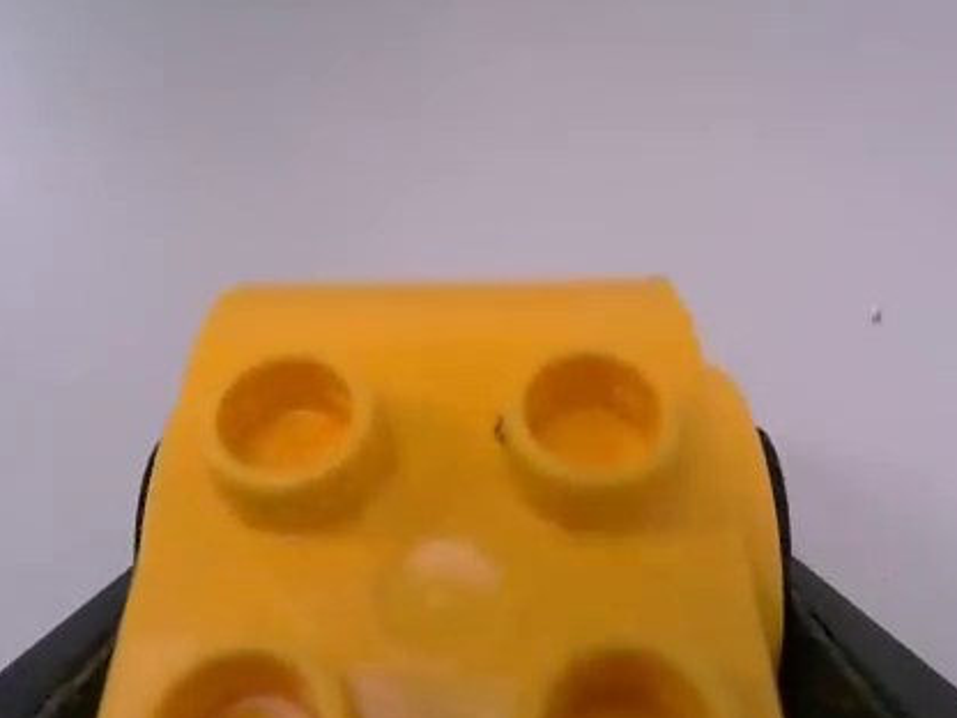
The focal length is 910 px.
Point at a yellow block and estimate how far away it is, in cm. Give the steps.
Pixel: (447, 514)
Opposite edges: (139, 552), (778, 552)
Size in the image = 778 - 139 = 639 px
True size ≈ 5.1 cm
Depth = focal length · true size / size in the image = 910 · 5.1 / 639 = 7.3 cm
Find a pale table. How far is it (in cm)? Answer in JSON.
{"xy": [458, 65], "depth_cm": 18.3}
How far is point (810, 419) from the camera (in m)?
0.12
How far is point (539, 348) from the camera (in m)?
0.08
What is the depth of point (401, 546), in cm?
6.6
